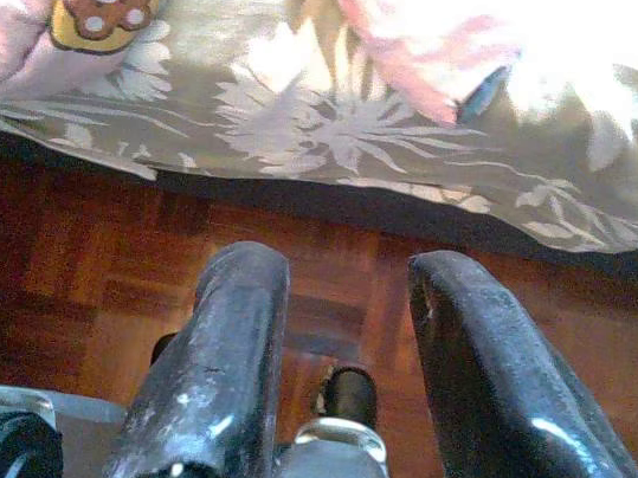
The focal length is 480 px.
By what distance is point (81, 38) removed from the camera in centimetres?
28.5

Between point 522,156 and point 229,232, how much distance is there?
469mm

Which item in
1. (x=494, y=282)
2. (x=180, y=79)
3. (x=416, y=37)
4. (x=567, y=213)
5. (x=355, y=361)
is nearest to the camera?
(x=494, y=282)

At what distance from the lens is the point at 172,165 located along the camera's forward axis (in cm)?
48.4

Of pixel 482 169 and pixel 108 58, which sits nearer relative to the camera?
pixel 108 58

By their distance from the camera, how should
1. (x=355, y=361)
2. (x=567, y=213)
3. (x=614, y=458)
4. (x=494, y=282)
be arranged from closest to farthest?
(x=614, y=458) → (x=494, y=282) → (x=567, y=213) → (x=355, y=361)

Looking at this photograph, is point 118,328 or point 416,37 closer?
point 416,37

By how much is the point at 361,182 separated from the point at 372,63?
193 millimetres

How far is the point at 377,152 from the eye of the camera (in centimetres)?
40.2

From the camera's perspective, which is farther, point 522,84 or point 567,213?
point 567,213

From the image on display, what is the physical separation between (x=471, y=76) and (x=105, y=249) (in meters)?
0.628

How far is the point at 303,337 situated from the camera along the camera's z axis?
2.306ft

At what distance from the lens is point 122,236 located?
0.733 metres

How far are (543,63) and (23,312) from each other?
77.9 cm

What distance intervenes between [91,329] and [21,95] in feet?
1.598

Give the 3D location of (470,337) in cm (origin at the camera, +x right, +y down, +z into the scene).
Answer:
(2.1, 1.4, 6.6)

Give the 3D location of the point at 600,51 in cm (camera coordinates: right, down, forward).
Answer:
(17.4, -11.6, 28.8)

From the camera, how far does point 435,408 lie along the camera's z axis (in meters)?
0.084

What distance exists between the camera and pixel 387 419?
68.0 centimetres

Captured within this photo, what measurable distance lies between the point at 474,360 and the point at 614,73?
30.6cm

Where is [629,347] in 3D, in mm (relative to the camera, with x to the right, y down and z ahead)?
(458, 160, 687)

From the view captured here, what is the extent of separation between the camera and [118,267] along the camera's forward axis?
0.726 metres

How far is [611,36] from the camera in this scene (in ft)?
0.934
